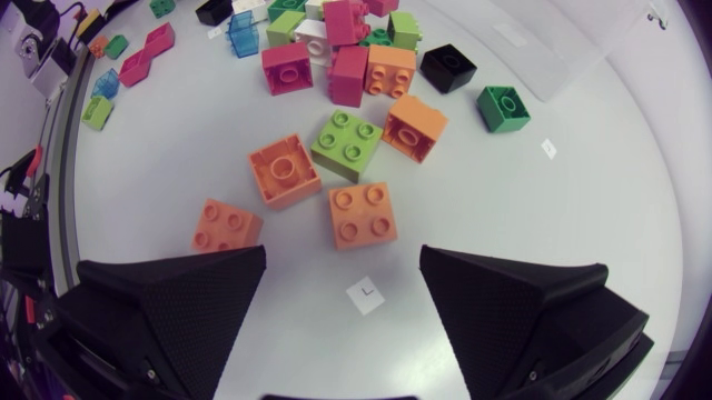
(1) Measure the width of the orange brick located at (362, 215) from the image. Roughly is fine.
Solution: approximately 3 cm
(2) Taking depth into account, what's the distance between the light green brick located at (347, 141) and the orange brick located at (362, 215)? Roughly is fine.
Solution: approximately 4 cm
